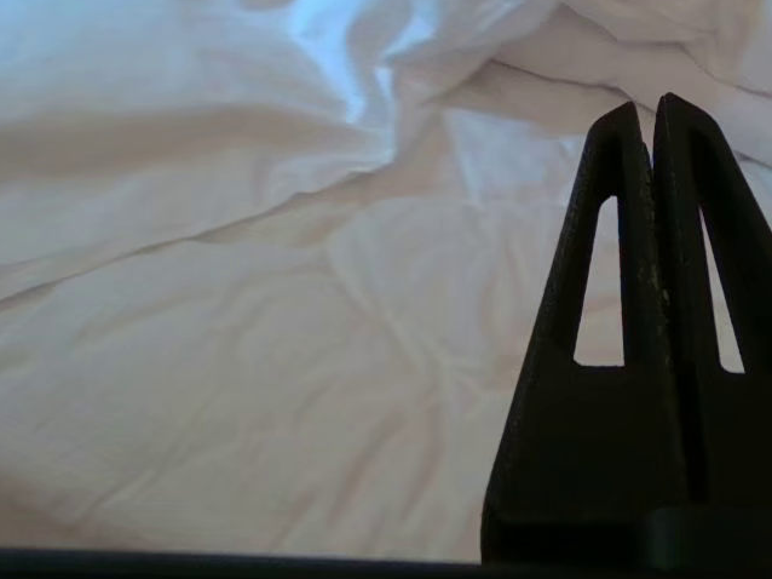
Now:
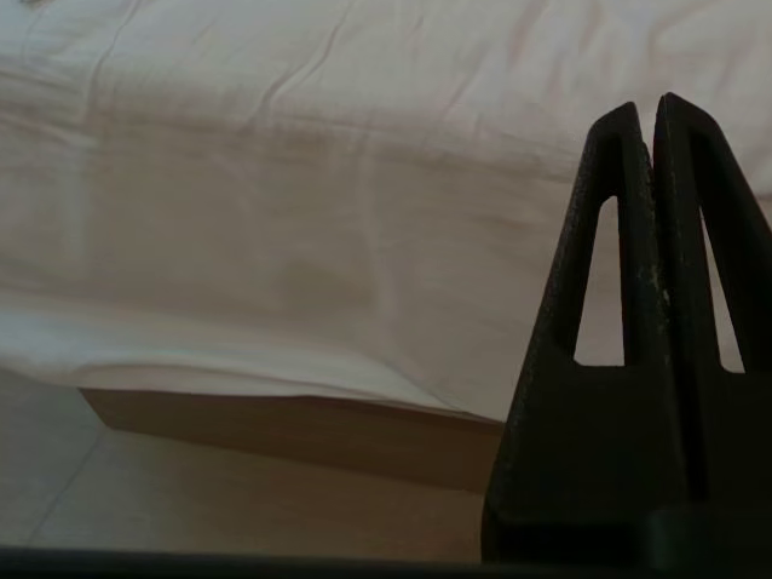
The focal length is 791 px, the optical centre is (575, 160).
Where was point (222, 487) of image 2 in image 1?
out of view
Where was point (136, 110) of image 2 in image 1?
out of view
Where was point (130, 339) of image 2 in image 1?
out of view
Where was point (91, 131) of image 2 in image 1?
out of view
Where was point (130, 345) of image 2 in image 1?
out of view
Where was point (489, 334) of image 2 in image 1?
out of view
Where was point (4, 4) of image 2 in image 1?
out of view
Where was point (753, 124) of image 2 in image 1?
out of view
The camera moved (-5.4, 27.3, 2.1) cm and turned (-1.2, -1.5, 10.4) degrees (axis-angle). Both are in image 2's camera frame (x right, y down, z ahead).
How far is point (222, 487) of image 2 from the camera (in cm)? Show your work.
In image 1: out of view, so can't triangulate
Depth: about 81.6 cm
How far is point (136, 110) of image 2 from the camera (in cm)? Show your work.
In image 1: out of view, so can't triangulate
Depth: about 45.9 cm
